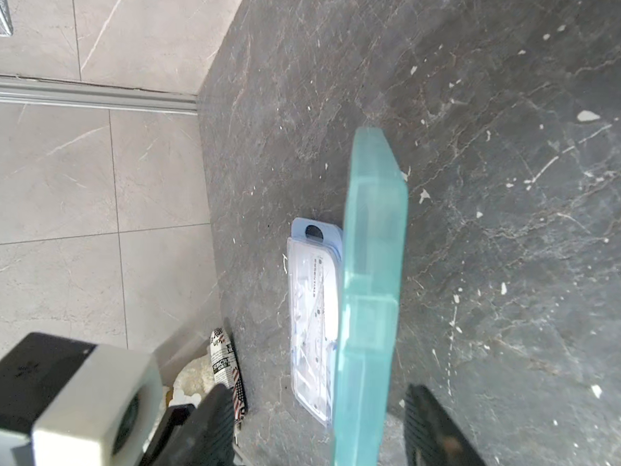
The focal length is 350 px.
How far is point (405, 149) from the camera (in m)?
0.281
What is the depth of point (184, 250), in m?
0.802
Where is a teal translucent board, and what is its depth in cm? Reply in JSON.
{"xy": [371, 382], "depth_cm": 11.2}
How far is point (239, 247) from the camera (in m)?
0.619
